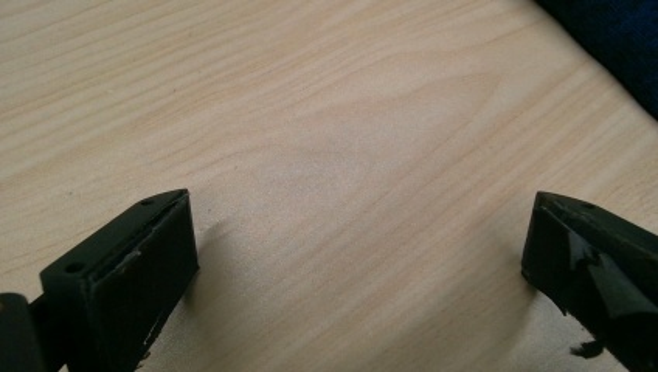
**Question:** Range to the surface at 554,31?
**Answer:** 13.2 cm.

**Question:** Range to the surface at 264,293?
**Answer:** 9.5 cm.

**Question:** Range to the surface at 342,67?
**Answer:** 12.6 cm.

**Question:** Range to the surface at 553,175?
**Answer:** 10.7 cm.

